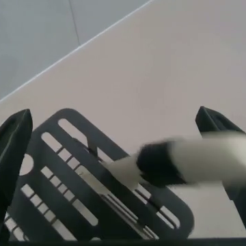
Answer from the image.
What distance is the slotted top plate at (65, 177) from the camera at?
6.4 in

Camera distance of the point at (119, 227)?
5.7 in

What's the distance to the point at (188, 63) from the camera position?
23.1 in

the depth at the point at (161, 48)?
23.9 in

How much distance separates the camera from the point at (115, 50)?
24.4 in

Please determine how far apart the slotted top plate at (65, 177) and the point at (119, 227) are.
2.0 in

